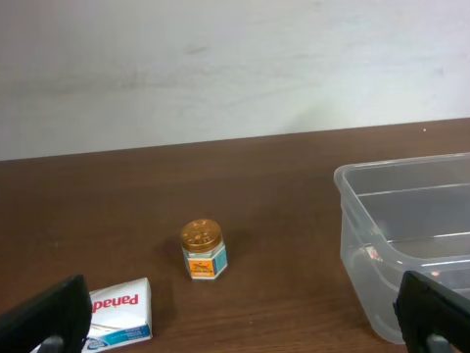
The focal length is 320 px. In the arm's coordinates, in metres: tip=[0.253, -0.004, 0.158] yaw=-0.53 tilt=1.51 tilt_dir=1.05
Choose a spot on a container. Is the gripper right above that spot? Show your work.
Container: pixel (451, 216)
Where the gripper would land: below the picture
Error right in the picture: about 0.204 m
Error up in the picture: about 0.198 m
Picture right, in the arm's axes = (cos(yaw), sin(yaw)) = (cos(-0.53), sin(-0.53)) = (0.863, -0.506)
Picture up, in the arm's axes = (-sin(yaw), cos(yaw)) = (0.506, 0.863)
Move = error right * picture right + error up * picture up = 0.204 * (0.863, -0.506) + 0.198 * (0.506, 0.863) = (0.276, 0.068) m
Goal = tip + move = (0.253, -0.004) + (0.276, 0.068) = (0.529, 0.064) m
Distance to move = sqrt(0.276^2 + 0.068^2) = 0.284 m
Lined up (within 0.02 m)? 0.284 >= 0.02, so no
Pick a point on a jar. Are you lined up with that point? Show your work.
Jar: pixel (201, 233)
Where the gripper would land: below the picture
Error right in the picture: about -0.050 m
Error up in the picture: about 0.168 m
Picture right, in the arm's axes = (cos(yaw), sin(yaw)) = (cos(-0.53), sin(-0.53)) = (0.863, -0.506)
Picture up, in the arm's axes = (-sin(yaw), cos(yaw)) = (0.506, 0.863)
Move = error right * picture right + error up * picture up = -0.050 * (0.863, -0.506) + 0.168 * (0.506, 0.863) = (0.042, 0.170) m
Goal = tip + move = (0.253, -0.004) + (0.042, 0.170) = (0.295, 0.166) m
Distance to move = sqrt(0.042^2 + 0.170^2) = 0.175 m
Lined up (within 0.02 m)? 0.175 >= 0.02, so no
